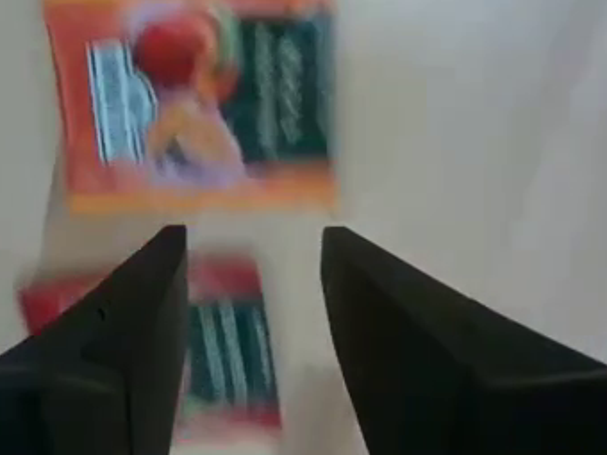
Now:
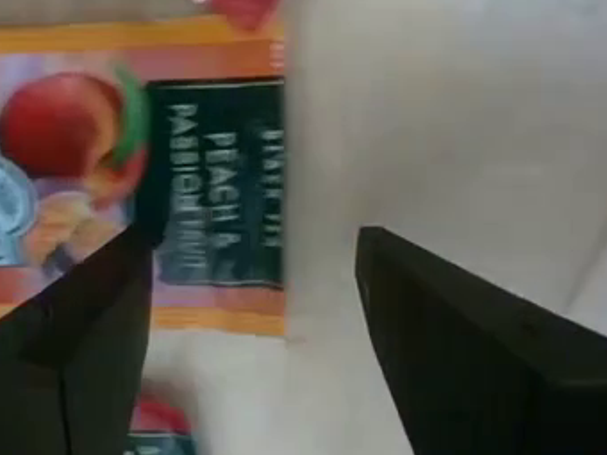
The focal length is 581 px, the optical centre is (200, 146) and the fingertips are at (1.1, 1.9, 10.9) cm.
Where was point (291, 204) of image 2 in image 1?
[335, 106]
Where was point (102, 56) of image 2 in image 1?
out of view
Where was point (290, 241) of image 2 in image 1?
[334, 134]
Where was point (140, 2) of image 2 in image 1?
out of view
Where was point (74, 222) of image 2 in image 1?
[184, 121]
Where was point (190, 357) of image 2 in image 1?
[260, 233]
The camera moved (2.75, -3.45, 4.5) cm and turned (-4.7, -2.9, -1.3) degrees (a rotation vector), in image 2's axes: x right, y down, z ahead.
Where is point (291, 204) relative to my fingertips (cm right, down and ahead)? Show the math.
Same point in image 1: (335, 106)
Lens distortion: small
Corrected for the turn = (335, 106) rotated by (4.7, 2.9, 1.3) degrees = (369, 60)
Shift in y = 60 - 204 = -144 px
Pixels from centre = 60 - 146 = -86 px
Depth = (focal length * move down - pixels from centre * move ahead) / shift = (581 * (-3.45) - (-86) * 4.5) / (-144) = (-2004.45 - (-387)) / (-144) = -1617.45 / (-144) = 11.2 cm
Right of the camera = (x - centre x) * depth / focal length = (291 - 200) * 11.2 / 581 = 1.8 cm
Down from the camera = (y - centre y) * depth / focal length = (204 - 146) * 11.2 / 581 = 1.1 cm
From the fingertips = (right, down, depth) - fingertips = (1.8, 1.1, 11.2) - (1.1, 1.9, 10.9) = (0.7, -0.8, 0.3) cm
Between the fingers? maybe
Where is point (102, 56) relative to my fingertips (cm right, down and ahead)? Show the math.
Same point in image 1: out of view, so can't triangulate
Depth by eye ≈ 10.0 cm
Right of the camera = (x - centre x) * depth / focal length = (102 - 200) * 10.0 / 581 = -1.7 cm
Down from the camera = (y - centre y) * depth / focal length = (56 - 146) * 10.0 / 581 = -1.5 cm
From the fingertips = (right, down, depth) - fingertips = (-1.7, -1.5, 10.0) - (1.1, 1.9, 10.9) = (-2.8, -3.4, -0.9) cm
Between the fingers? no
